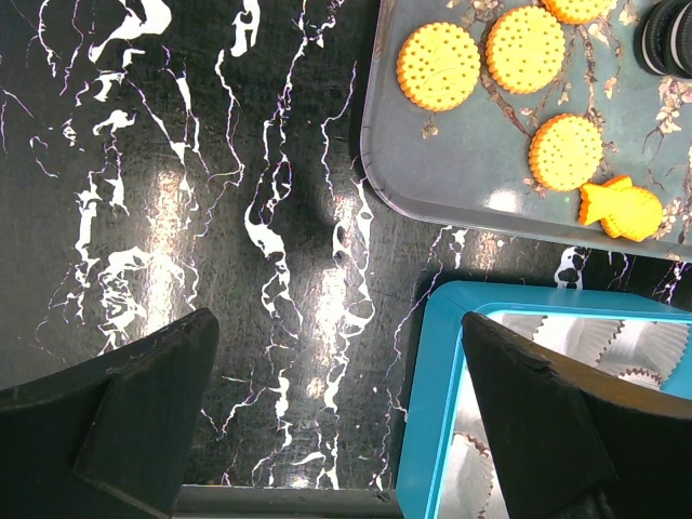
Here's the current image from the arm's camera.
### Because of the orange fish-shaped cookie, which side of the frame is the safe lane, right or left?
left

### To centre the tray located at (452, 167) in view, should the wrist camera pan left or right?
right

